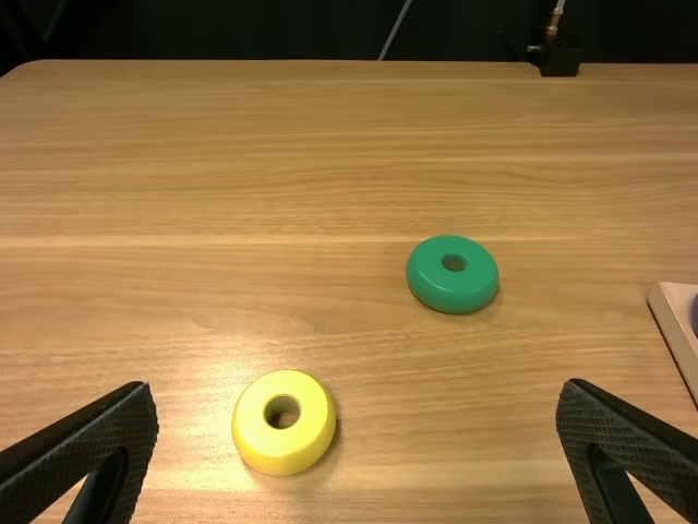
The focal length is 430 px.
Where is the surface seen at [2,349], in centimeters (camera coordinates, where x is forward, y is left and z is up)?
(23.8, 19.8, -5.1)

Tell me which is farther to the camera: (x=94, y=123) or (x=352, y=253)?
(x=94, y=123)

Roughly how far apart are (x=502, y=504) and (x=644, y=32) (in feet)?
2.139

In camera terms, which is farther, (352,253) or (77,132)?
(77,132)

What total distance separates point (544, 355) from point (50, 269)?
0.318 metres

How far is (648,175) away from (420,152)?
0.668ft

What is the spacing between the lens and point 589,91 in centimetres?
50.3

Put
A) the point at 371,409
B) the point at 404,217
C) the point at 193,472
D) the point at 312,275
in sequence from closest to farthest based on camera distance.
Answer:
1. the point at 193,472
2. the point at 371,409
3. the point at 312,275
4. the point at 404,217

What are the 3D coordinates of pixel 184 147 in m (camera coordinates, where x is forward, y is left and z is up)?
(0.397, 0.157, 0.105)

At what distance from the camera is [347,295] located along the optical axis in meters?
0.272

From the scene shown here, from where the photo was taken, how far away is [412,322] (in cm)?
25.7

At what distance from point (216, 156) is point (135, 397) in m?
0.344

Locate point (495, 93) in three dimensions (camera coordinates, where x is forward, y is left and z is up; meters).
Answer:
(0.494, -0.166, 0.194)

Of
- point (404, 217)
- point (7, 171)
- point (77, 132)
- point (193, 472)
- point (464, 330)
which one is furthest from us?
point (77, 132)

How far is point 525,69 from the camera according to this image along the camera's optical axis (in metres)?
0.548

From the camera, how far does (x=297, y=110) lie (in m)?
0.454

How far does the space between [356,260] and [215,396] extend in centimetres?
12.6

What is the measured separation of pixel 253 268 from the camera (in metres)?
0.288

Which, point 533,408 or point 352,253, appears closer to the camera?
point 533,408

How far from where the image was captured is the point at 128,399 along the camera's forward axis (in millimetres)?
74

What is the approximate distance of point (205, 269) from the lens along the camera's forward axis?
286mm

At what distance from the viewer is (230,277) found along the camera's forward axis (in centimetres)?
28.1

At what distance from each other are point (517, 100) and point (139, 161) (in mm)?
402
